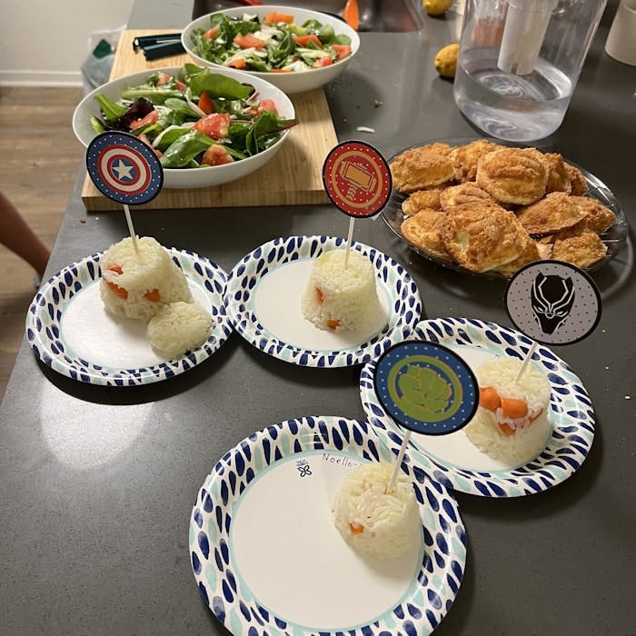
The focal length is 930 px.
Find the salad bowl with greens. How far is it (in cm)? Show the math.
Location: (193, 120)
Endpoints: (76, 107), (289, 131)
Size in pixels = √((289 − 76)² + (131 − 107)²) = 214 px
Real size ≈ 25.6 cm
Distance from the camera = focal length × real size ÷ size in pixels = 930 × 25.6 ÷ 214 = 111.3 cm
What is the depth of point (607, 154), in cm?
119.8
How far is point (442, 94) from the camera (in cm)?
130.7
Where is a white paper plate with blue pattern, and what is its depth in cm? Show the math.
Location: (303, 547)
Endpoints: (194, 503), (459, 582)
Size in pixels = √((459 − 194)² + (582 − 503)²) = 277 px
Real size ≈ 22.7 cm
Distance from the camera = focal length × real size ÷ size in pixels = 930 × 22.7 ÷ 277 = 76.2 cm
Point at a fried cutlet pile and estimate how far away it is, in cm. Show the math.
Location: (498, 206)
Endpoints: (394, 186), (609, 226)
Size in pixels = √((609 − 394)² + (226 − 186)²) = 219 px
Real size ≈ 23.6 cm
Distance from the camera = focal length × real size ÷ size in pixels = 930 × 23.6 ÷ 219 = 100.2 cm
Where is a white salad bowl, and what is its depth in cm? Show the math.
Location: (189, 173)
Endpoints: (74, 112), (283, 141)
Size in pixels = √((283 − 74)² + (141 − 112)²) = 211 px
Real size ≈ 24.4 cm
Distance from the camera = focal length × real size ÷ size in pixels = 930 × 24.4 ÷ 211 = 107.5 cm
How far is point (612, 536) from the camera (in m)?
0.799
